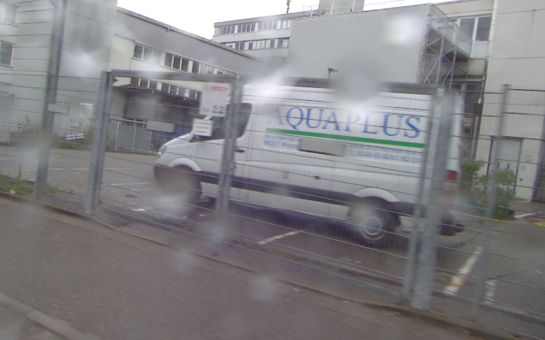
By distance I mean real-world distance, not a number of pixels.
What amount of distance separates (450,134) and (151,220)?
463 cm

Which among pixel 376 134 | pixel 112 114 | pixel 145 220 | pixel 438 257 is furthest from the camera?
pixel 376 134

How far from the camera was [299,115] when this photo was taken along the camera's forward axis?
7.77 metres

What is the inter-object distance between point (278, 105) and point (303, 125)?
1.93 feet

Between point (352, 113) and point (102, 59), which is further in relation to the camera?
point (102, 59)

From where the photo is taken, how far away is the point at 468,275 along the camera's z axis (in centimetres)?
649

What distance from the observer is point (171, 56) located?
49909mm

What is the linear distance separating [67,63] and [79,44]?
211 cm

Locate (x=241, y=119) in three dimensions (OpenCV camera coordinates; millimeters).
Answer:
(-381, -594, 5289)

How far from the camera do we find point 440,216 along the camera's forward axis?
167 inches

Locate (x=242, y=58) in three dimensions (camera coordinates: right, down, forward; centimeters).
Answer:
(-36, -132, 532)

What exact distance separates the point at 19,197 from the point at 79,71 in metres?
35.9

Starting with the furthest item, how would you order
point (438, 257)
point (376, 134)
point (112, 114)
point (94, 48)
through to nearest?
point (94, 48) → point (376, 134) → point (112, 114) → point (438, 257)

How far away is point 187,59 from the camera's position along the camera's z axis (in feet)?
162

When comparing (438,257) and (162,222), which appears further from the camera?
(162,222)

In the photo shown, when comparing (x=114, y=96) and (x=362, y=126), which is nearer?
(x=114, y=96)

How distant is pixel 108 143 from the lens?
6.26 meters

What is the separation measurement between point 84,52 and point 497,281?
40628 millimetres

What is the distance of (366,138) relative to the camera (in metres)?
7.39

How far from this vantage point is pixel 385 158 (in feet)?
23.8

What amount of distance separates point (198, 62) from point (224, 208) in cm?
4797

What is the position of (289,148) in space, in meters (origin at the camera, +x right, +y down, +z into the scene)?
(0.29, -0.38, 7.76)

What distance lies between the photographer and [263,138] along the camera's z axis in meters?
7.95
